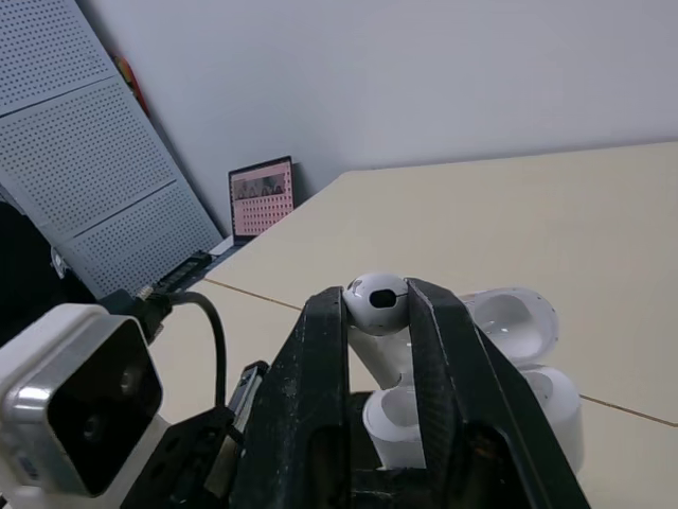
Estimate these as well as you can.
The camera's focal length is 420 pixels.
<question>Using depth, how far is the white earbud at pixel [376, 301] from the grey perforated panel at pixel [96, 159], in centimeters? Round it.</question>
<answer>Around 134 centimeters, point to point.</answer>
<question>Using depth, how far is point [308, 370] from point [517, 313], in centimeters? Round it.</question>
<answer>Around 6 centimeters, point to point.</answer>
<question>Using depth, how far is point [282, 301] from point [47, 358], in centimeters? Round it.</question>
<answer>Around 39 centimeters, point to point.</answer>
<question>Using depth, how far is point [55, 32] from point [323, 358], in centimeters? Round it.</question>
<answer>Around 142 centimeters, point to point.</answer>
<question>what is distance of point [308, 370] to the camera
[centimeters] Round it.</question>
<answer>Maybe 7 centimeters.</answer>
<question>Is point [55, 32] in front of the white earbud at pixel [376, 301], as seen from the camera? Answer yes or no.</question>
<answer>No.</answer>
